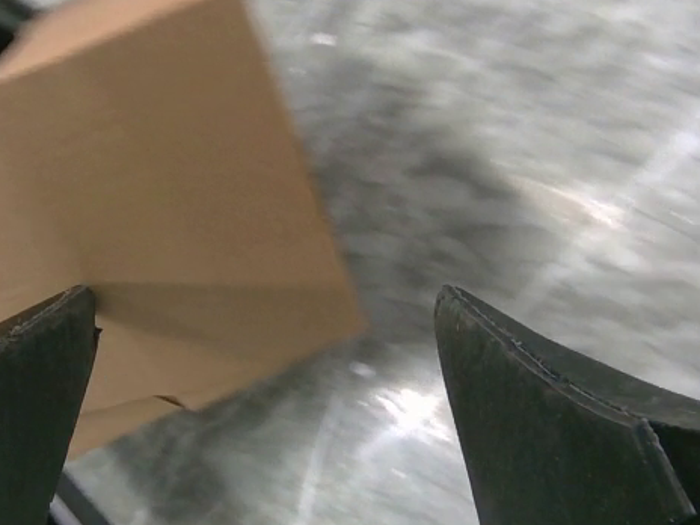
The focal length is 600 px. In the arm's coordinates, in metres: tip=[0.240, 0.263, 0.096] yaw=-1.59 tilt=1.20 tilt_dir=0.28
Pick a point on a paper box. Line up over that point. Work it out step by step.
Paper box: pixel (119, 159)
Spot straight below the gripper: (265, 301)
Offset right in the picture: about -0.003 m
Offset up in the picture: about 0.026 m
Picture right, in the arm's axes = (cos(yaw), sin(yaw)) = (cos(-1.59), sin(-1.59)) = (-0.019, -1.000)
Picture up, in the arm's axes = (-sin(yaw), cos(yaw)) = (1.000, -0.019)
Move = offset right * picture right + offset up * picture up = -0.003 * (-0.019, -1.000) + 0.026 * (1.000, -0.019) = (0.026, 0.003) m
New position = tip + move = (0.240, 0.263) + (0.026, 0.003) = (0.266, 0.266) m
Distance to move = sqrt(0.026^2 + 0.003^2) = 0.026 m
Lined up already (within 0.02 m)? 0.026 >= 0.02, so no
